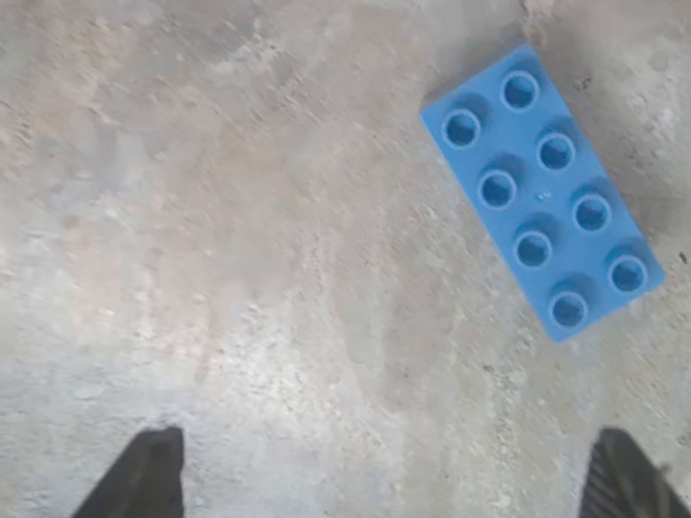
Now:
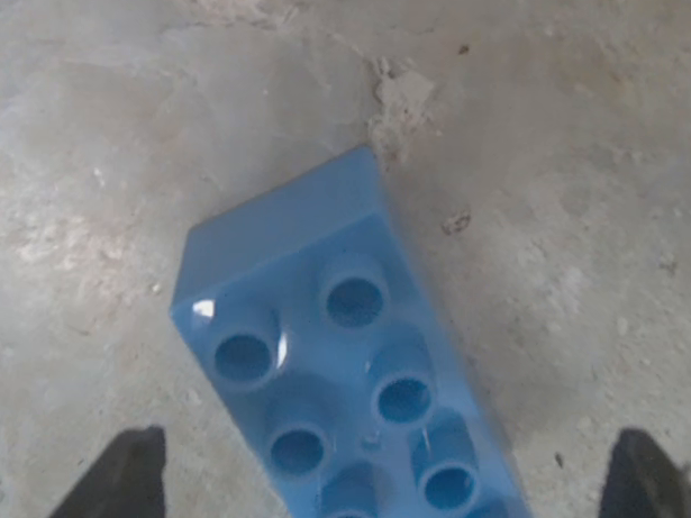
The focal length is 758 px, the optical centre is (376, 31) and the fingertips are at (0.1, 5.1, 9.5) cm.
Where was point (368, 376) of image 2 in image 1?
[535, 143]
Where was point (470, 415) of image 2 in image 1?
[604, 180]
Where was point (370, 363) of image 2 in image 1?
[534, 138]
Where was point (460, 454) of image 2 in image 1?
[597, 194]
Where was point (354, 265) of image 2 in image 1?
[518, 72]
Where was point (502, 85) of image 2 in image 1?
out of view
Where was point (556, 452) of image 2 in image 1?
[679, 251]
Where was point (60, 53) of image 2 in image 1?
out of view
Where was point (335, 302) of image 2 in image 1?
[509, 92]
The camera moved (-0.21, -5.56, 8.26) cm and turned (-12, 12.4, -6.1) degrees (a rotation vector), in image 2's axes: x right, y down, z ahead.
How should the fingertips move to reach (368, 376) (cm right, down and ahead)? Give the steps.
Match in image 1: (535, 143)
Lens distortion: small
Without the rotation = (535, 143) rotated by (12, -12.4, 6.1) degrees = (364, -10)
Shift in y = -10 - 376 = -386 px
Pixels from centre = -10 - 31 = -41 px
Depth = (focal length * move down - pixels from centre * move ahead) / shift = (758 * (-5.56) - (-41) * 8.26) / (-386) = (-4214.48 - (-338.66)) / (-386) = -3875.82 / (-386) = 10.0 cm
Right of the camera ≈ -0.1 cm
Down from the camera ≈ 4.2 cm
Offset = (right, down, depth) - fingertips = (-0.1, 4.2, 10.0) - (0.1, 5.1, 9.5) = (-0.2, -0.9, 0.5) cm
If I closed now, would that point be between the fingertips? maybe
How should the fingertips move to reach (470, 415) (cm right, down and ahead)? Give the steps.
Match in image 1: (604, 180)
Lens distortion: small
Without the rotation = (604, 180) rotated by (12, -12.4, 6.1) degrees = (423, 30)
Shift in y = 30 - 415 = -385 px
Pixels from centre = 30 - 31 = -1 px
Depth = (focal length * move down - pixels from centre * move ahead) / shift = (758 * (-5.56) - (-1) * 8.26) / (-385) = (-4214.48 - (-8.26)) / (-385) = -4206.22 / (-385) = 10.9 cm
Right of the camera ≈ 1.4 cm
Down from the camera ≈ 5.1 cm
Offset = (right, down, depth) - fingertips = (1.4, 5.1, 10.9) - (0.1, 5.1, 9.5) = (1.3, 0.0, 1.4) cm
If I closed now, would that point be between the fingertips? maybe
